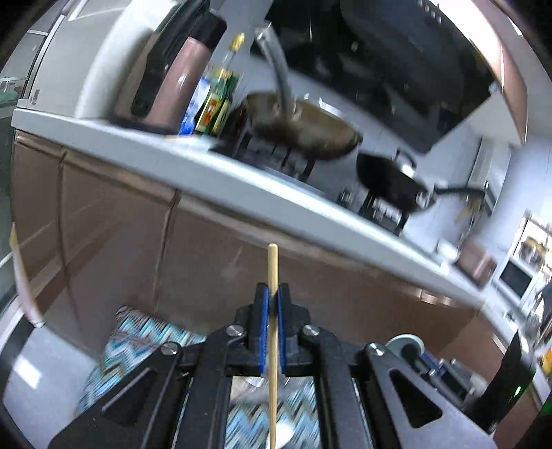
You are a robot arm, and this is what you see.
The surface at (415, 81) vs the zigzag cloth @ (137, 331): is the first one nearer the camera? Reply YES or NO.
NO
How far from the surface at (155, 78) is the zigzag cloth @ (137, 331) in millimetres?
approximately 450 millimeters
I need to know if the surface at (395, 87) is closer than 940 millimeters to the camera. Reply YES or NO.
YES
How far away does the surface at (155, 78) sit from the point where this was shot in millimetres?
approximately 221 millimeters
